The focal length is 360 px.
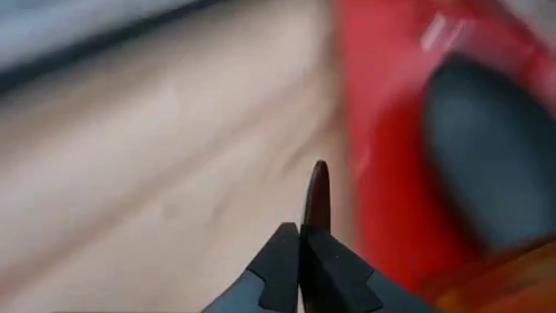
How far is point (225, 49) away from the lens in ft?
0.954

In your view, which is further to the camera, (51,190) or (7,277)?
(51,190)

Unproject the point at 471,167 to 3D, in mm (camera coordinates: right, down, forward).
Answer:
(178, 11, 337)

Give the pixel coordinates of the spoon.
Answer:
(316,202)

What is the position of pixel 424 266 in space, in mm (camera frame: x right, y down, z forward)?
(113, 85, 279)

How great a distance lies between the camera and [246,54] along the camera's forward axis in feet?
0.977

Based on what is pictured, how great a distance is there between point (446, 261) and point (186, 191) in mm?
213

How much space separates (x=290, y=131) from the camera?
0.284m

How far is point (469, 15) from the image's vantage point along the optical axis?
48.3 cm

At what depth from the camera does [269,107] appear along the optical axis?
0.286 m

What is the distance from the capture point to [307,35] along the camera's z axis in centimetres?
33.8

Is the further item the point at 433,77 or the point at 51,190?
the point at 433,77

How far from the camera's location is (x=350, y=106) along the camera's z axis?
0.305m

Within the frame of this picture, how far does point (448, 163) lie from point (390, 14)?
188 millimetres

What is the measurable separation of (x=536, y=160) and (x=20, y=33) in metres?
0.470

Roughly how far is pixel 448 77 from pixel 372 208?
0.177 m

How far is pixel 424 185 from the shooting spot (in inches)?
12.43
